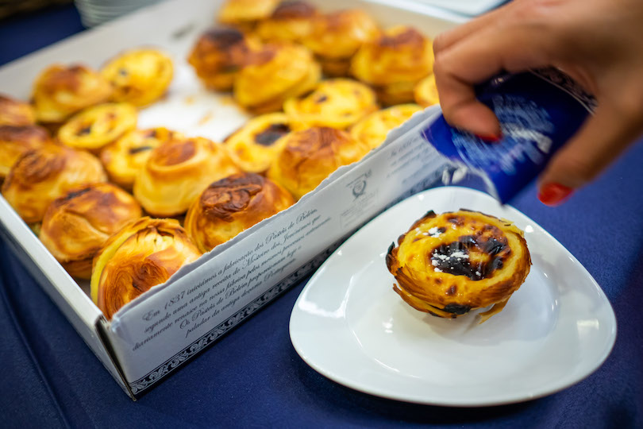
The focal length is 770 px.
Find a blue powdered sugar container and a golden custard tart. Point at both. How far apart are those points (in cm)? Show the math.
Blue powdered sugar container: pixel (522, 129), depth ~ 37.7 cm
Golden custard tart: pixel (459, 263), depth ~ 40.3 cm
Offset in the image plane ~ 7.3 cm
Depth offset = 40.3 - 37.7 = 2.6 cm
Distance = sqrt(offset in the image plane**2 + depth offset**2) = sqrt(7.3**2 + 2.6**2) = 7.7 cm
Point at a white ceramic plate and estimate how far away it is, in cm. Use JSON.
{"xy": [459, 346], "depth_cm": 40.8}
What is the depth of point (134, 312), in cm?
38.0
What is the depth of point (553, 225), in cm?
49.7
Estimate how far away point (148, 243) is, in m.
0.443
